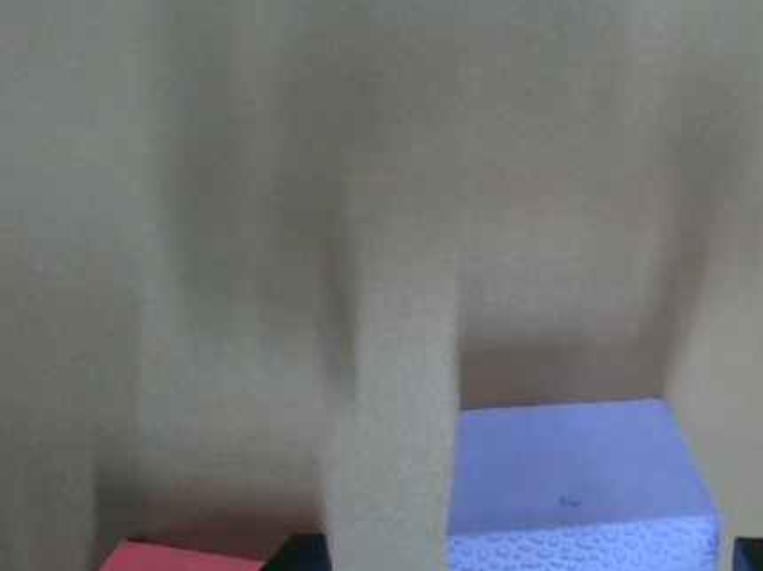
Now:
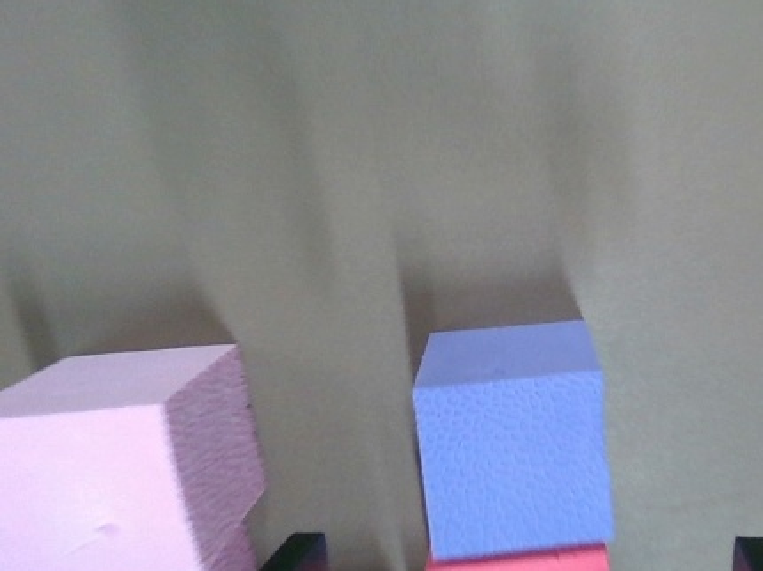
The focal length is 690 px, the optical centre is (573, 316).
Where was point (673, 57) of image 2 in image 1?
[558, 96]
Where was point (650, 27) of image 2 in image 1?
[535, 45]
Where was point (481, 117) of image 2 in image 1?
[261, 106]
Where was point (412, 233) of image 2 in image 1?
[129, 242]
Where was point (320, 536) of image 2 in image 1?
on the gripper
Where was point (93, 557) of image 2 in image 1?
out of view
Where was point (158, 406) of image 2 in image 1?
out of view
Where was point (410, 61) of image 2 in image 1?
out of view
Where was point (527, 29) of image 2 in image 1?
out of view
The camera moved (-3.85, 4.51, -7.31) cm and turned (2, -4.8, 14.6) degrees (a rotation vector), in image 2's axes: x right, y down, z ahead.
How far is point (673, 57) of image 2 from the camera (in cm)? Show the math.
Match in image 1: (558, 96)
Lens distortion: small
Corrected for the turn = (558, 96) rotated by (-2, 4.8, -14.6) degrees = (564, 126)
Shift in x = 564 - 673 = -109 px
Pixels from centre = 564 - 573 = -9 px
Depth = (focal length × move right - pixels from centre × move ahead) / shift = (690 × (-3.85) - (-9) × (-7.31)) / (-109) = (-2656.5 - 65.79) / (-109) = -2722.29 / (-109) = 25.0 cm
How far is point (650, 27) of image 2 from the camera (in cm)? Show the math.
Match in image 1: (535, 45)
Lens distortion: small
Corrected for the turn = (535, 45) rotated by (-2, 4.8, -14.6) degrees = (529, 84)
Shift in x = 529 - 650 = -121 px
Pixels from centre = 529 - 573 = -44 px
Depth = (focal length × move right - pixels from centre × move ahead) / shift = (690 × (-3.85) - (-44) × (-7.31)) / (-121) = (-2656.5 - 321.64) / (-121) = -2978.14 / (-121) = 24.6 cm
